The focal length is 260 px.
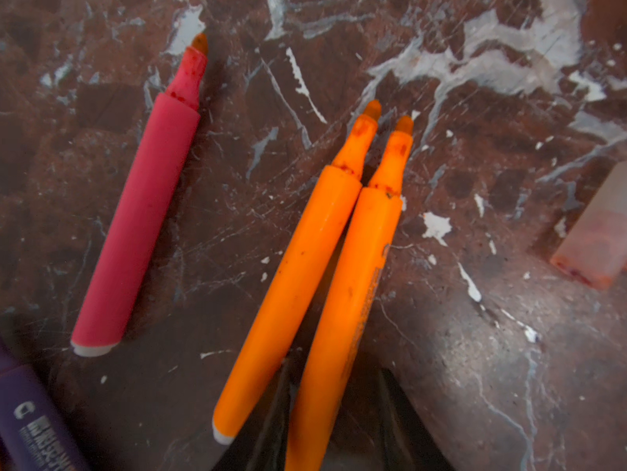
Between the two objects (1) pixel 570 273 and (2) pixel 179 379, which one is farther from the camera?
(2) pixel 179 379

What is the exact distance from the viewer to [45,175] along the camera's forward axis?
0.422 feet

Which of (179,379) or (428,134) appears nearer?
(428,134)

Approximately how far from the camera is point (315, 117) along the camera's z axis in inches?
4.00

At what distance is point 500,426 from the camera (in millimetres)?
87

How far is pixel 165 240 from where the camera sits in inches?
4.54

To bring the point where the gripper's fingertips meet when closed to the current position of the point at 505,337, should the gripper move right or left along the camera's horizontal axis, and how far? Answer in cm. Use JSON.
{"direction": "right", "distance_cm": 6.0}

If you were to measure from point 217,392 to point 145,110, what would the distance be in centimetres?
11.4

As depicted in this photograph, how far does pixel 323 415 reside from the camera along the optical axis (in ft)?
0.284

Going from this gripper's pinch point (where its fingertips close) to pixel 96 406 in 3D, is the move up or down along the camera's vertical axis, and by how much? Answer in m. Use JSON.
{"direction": "down", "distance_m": 0.019}

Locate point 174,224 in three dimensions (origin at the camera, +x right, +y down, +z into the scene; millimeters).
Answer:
(-57, -4, 115)

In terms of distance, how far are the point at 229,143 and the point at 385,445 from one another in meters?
0.113

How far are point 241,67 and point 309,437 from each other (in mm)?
129

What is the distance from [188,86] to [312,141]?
50 mm

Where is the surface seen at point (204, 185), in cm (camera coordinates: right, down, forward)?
(-4.4, -1.9, 11.2)

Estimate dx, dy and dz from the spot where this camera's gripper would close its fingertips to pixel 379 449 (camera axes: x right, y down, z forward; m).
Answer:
(0.018, 0.023, 0.002)

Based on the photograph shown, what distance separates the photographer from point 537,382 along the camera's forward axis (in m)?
0.085

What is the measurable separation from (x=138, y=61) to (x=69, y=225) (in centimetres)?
7.4

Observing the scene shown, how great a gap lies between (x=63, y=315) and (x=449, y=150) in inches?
6.87

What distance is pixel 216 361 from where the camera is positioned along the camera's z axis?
0.362 ft

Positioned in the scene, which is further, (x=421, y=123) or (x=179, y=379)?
(x=179, y=379)

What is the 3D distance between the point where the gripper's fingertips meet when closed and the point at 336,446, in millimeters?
25

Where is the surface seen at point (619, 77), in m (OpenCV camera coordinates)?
(0.101, -0.049, 0.080)

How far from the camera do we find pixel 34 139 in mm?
130

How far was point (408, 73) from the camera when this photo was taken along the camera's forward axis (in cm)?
9.4
